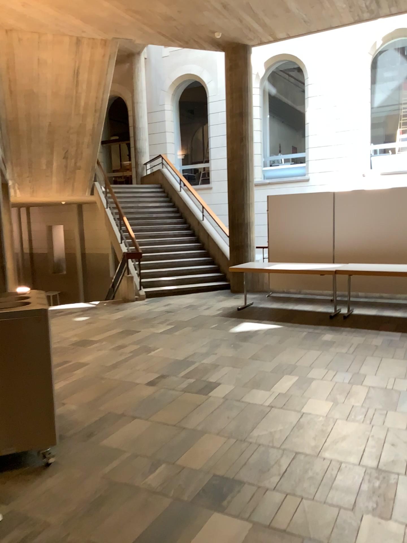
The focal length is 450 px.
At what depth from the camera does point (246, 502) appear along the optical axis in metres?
2.40

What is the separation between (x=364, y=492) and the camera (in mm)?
2449

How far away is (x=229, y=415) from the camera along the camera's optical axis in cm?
345

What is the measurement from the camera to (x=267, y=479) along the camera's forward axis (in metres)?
2.60

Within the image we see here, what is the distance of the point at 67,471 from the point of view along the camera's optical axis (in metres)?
2.74

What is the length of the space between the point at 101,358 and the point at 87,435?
177 centimetres

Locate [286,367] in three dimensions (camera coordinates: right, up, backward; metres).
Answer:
(0.83, -1.00, -4.46)

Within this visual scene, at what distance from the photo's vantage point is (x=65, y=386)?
416cm

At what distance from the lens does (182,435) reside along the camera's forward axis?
317cm

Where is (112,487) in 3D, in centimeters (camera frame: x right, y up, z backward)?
(-51, -126, -256)

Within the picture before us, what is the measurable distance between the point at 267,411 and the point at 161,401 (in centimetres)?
89

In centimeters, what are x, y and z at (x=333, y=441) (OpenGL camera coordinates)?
(87, -117, -301)

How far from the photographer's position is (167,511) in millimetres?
2344

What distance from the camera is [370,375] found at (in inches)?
163

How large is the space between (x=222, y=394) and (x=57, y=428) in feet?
4.46
